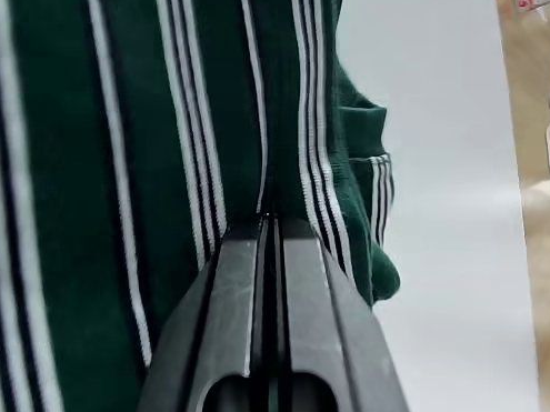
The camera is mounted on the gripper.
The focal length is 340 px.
**Question:** whats closer to the camera the spot at pixel x=148, y=73 or the spot at pixel x=1, y=32
Answer in a sentence.
**Answer:** Of the spot at pixel x=148, y=73 and the spot at pixel x=1, y=32, the one in front from the camera's view is the spot at pixel x=1, y=32.

**Question:** Which is farther from the spot the photo was taken from, the spot at pixel x=352, y=88 or the spot at pixel x=167, y=121? Answer in a sentence.
**Answer:** For the spot at pixel x=352, y=88 versus the spot at pixel x=167, y=121, the deeper object is the spot at pixel x=352, y=88.

**Question:** For the spot at pixel x=367, y=171 and the spot at pixel x=276, y=6, which is farther from the camera? Answer in a sentence.
**Answer:** Of the spot at pixel x=367, y=171 and the spot at pixel x=276, y=6, the one farther from the camera is the spot at pixel x=367, y=171.

**Question:** How far does the spot at pixel x=276, y=6 sit from the spot at pixel x=65, y=233? Roughly is fine. Answer in a sentence.
**Answer:** The estimated distance from the spot at pixel x=276, y=6 to the spot at pixel x=65, y=233 is 8 centimetres.

**Question:** Tell me the distance from the viewpoint to the spot at pixel x=65, y=233. Roughly is fine. Answer in a sentence.
**Answer:** The picture puts the spot at pixel x=65, y=233 at a depth of 7 centimetres.

